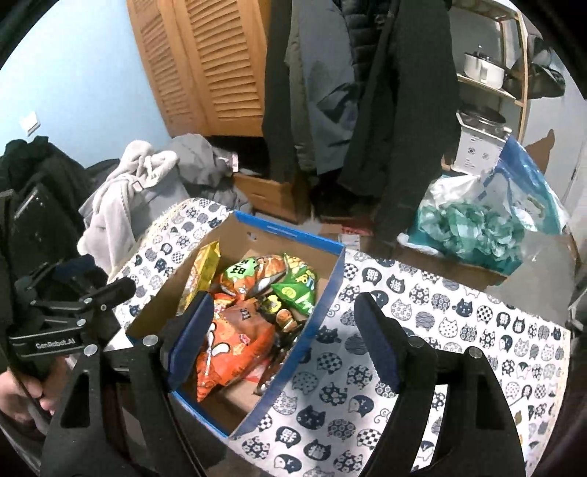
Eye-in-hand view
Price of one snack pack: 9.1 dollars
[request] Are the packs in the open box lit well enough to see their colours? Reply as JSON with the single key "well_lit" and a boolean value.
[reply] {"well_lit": true}
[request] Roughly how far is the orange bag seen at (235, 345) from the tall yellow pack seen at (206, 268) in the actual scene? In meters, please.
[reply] approximately 0.135 m
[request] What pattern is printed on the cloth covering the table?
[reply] Black, grey and white cat faces
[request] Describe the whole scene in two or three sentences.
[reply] An open cardboard box holding colourful snack-like packs sits on a table with a patterned cover, with dark gripper jaws reaching in from the bottom. Behind it are hanging dark coats, a louvered wooden door, piled clothes and shelves with household items.
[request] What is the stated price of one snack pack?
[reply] 9.1 dollars
